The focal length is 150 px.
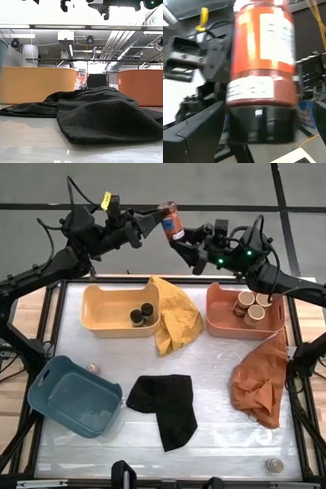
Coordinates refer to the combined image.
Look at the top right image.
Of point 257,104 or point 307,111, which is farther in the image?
point 307,111

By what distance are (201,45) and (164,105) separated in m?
3.340

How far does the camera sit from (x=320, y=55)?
7.017ft

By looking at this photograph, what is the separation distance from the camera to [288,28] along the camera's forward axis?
0.334 ft

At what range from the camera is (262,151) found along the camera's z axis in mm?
2346

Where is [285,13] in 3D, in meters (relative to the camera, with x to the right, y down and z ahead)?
(0.030, -0.049, 0.103)

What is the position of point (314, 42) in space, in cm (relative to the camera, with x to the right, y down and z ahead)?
(163.2, -91.2, 328.8)

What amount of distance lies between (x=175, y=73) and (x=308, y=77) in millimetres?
2287

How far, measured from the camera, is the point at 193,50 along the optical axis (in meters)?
0.203

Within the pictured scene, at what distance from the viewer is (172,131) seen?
6.6 centimetres

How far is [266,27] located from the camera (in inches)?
3.86

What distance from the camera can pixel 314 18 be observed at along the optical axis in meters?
3.277

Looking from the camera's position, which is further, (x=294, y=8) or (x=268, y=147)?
(x=294, y=8)

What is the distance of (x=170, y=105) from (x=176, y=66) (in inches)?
129.75

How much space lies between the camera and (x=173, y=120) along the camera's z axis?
10.264 feet

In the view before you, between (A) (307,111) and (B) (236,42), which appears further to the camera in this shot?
(A) (307,111)

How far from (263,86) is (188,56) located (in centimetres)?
13.4
